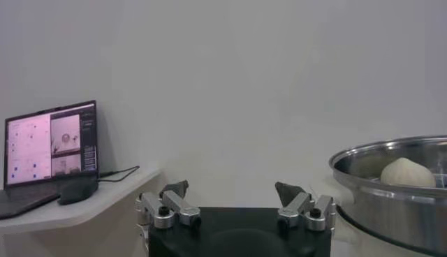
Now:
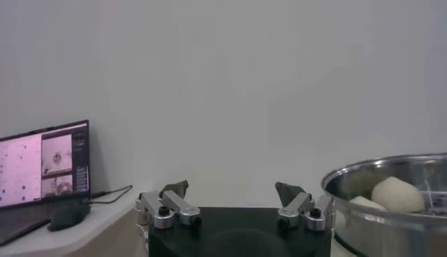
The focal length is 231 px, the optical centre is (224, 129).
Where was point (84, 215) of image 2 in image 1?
[92, 191]
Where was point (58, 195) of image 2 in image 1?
[67, 174]
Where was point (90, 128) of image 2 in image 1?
[97, 108]
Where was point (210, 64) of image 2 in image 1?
[218, 44]
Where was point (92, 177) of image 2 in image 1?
[100, 156]
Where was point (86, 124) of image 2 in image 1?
[94, 104]
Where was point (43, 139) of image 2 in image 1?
[52, 119]
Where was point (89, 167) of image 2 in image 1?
[96, 146]
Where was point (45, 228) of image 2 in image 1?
[56, 201]
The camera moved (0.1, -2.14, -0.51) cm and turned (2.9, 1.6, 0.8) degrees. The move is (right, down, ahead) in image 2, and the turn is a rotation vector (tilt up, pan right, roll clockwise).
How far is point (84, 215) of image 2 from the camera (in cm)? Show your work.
Match in image 1: (92, 191)
Lens distortion: small
Without the rotation = (92, 191) rotated by (-2.9, -1.6, -0.8) degrees = (82, 207)
Parallax in y = 207 - 215 = -8 px, too small to triangulate
Depth by eye ≈ 52.5 cm
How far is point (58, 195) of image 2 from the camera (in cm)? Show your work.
Match in image 1: (67, 174)
Lens distortion: small
Without the rotation = (67, 174) rotated by (-2.9, -1.6, -0.8) degrees = (56, 190)
Parallax in y = 190 - 195 = -5 px, too small to triangulate
Depth by eye ≈ 70.8 cm
